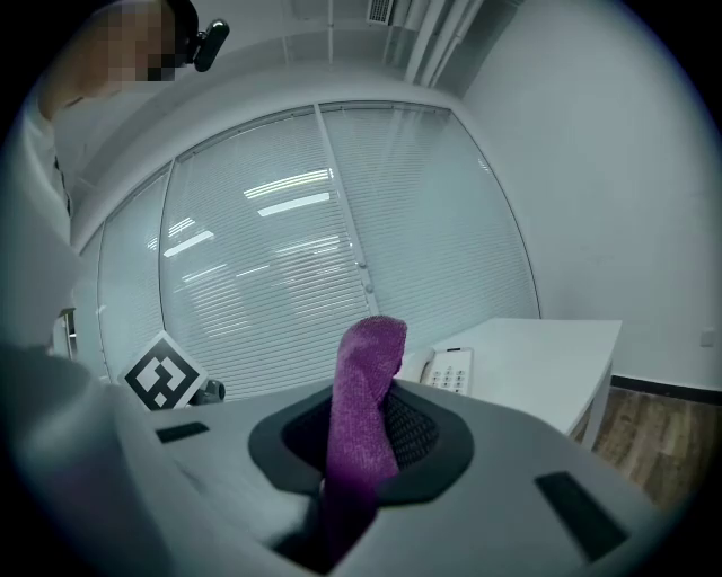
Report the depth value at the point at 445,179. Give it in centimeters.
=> Roughly 85.4 centimeters.
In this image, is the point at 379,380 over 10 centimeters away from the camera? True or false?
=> False.
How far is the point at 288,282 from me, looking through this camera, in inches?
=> 28.1 inches, roughly.
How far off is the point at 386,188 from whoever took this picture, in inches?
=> I'd estimate 31.8 inches.
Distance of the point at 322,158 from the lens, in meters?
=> Its depth is about 0.786 meters.
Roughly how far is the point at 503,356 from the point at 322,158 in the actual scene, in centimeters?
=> Somewhere around 119.9 centimeters.
